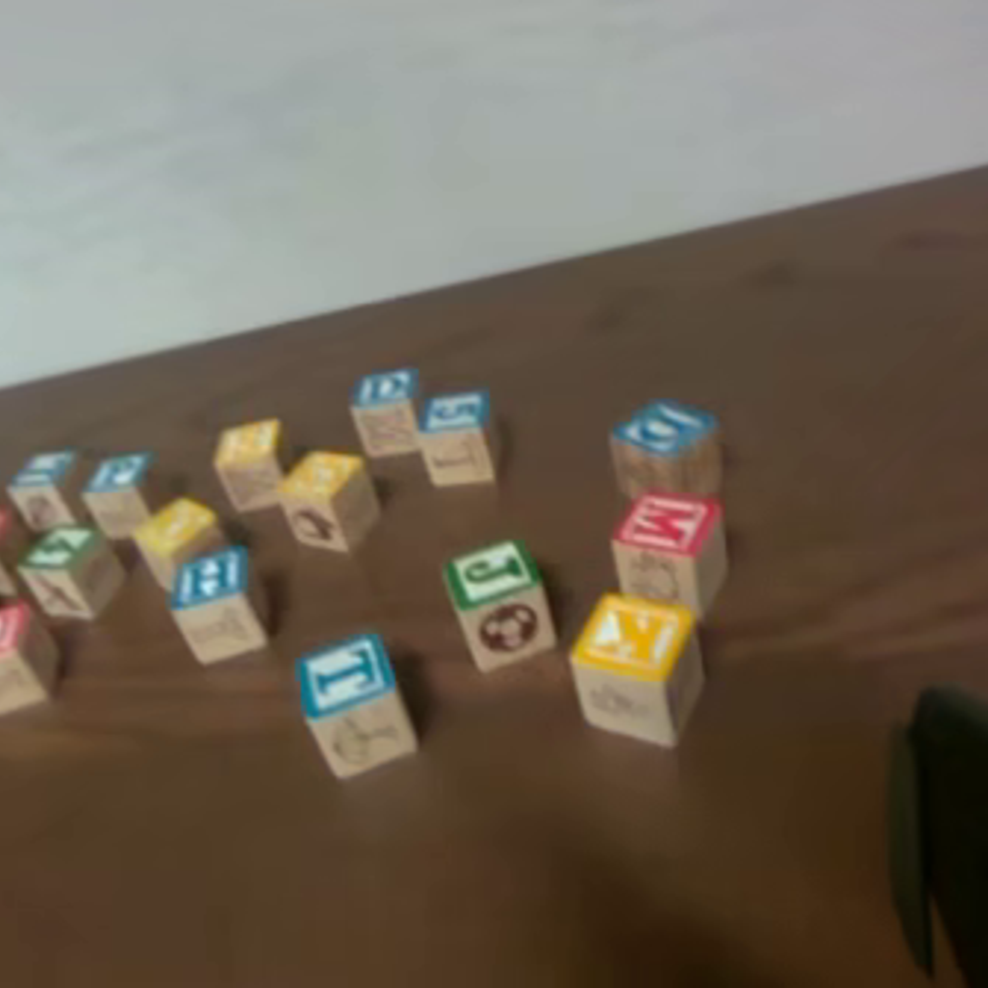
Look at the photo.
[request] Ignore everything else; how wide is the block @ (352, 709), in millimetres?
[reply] 30 millimetres, roughly.
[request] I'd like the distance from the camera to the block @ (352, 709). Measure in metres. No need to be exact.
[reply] 0.31 metres.
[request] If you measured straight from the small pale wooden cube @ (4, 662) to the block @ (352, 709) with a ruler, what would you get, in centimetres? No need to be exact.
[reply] 16 centimetres or so.
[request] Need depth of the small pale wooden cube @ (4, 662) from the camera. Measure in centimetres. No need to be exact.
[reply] It's 38 centimetres away.
